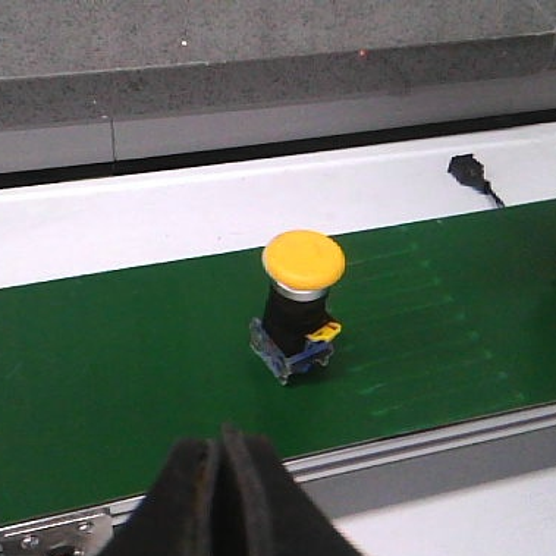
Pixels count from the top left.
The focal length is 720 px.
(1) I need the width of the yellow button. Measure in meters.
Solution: 0.035 m or so.
